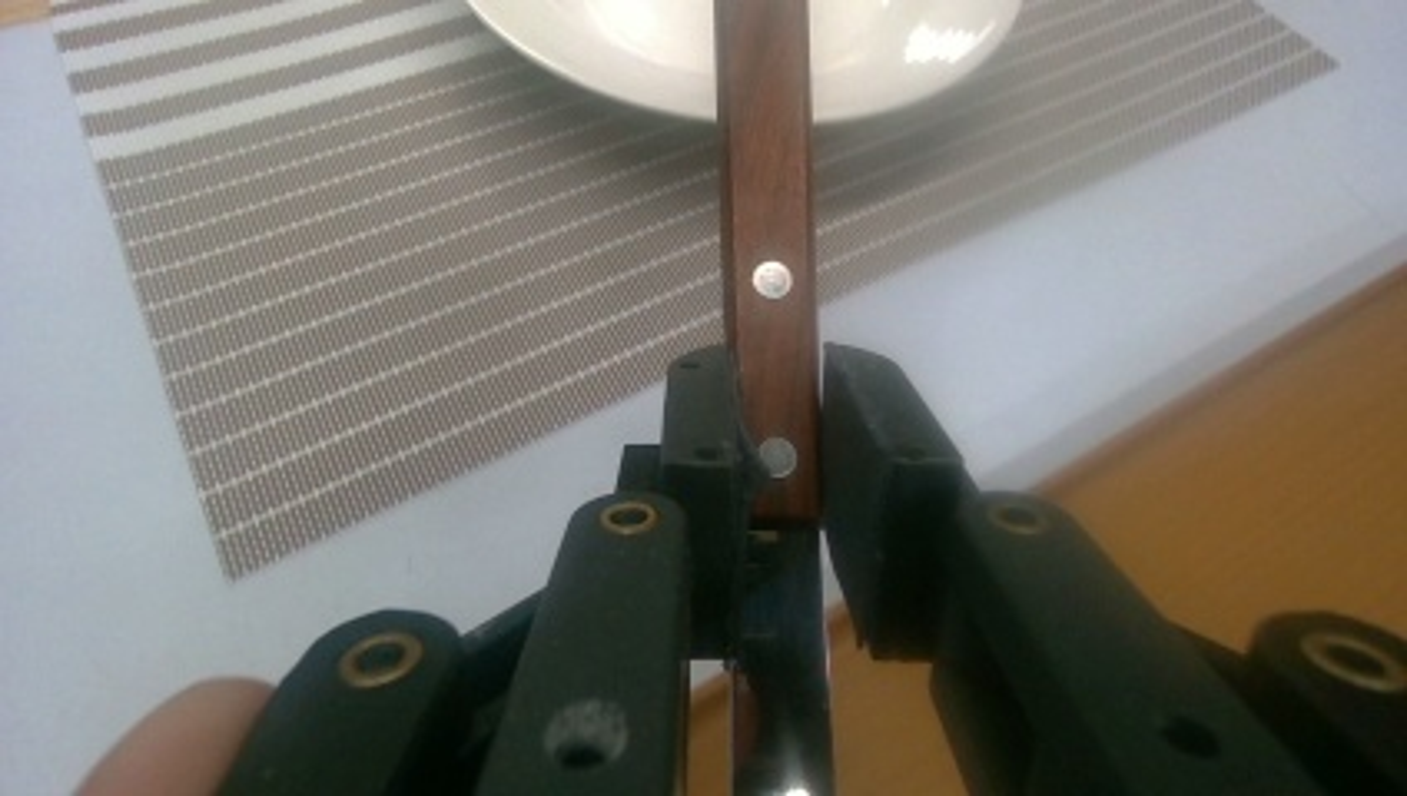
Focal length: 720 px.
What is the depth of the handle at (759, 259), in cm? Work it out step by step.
Real size ≈ 1.3 cm
Edge pixels: (726, 261), (815, 258)
Apparent size = √((815 − 726)² + (261 − 258)²) = 89 px
Distance from the camera = focal length × real size ÷ apparent size = 720 × 1.3 ÷ 89 = 10.5 cm
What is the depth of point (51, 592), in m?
0.170
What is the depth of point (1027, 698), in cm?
5.8
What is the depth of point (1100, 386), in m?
0.222
